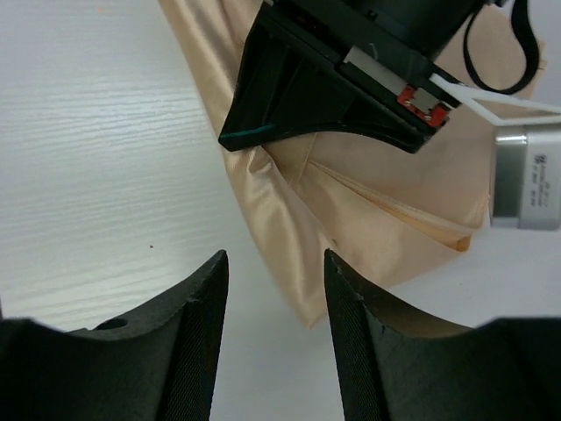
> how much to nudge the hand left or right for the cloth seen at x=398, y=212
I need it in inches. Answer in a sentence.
I'd say 4 inches right.
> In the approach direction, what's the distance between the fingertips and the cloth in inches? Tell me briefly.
3 inches ahead.
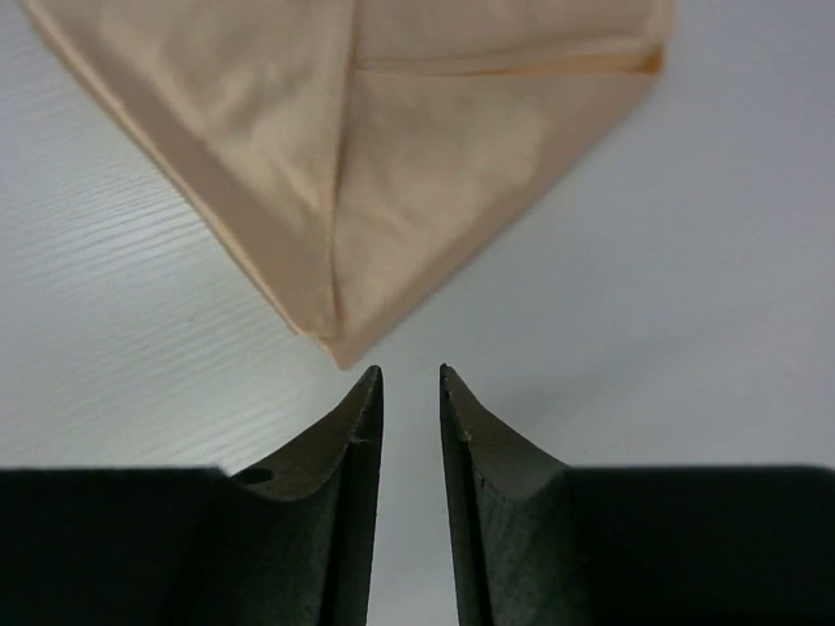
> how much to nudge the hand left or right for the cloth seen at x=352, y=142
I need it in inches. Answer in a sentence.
I'd say 1 inch left.
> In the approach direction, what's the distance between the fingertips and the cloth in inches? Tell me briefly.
6 inches ahead.
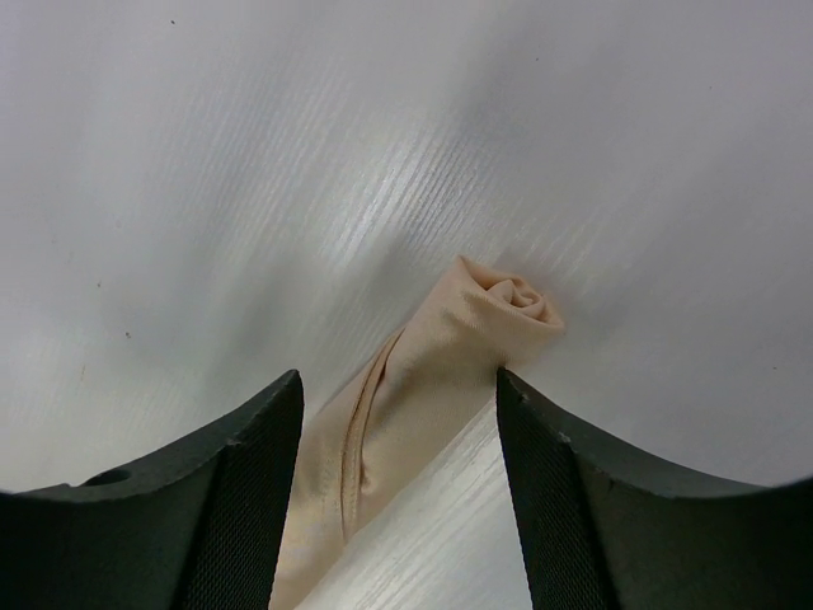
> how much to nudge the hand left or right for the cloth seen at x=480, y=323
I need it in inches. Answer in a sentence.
I'd say 1 inch right.
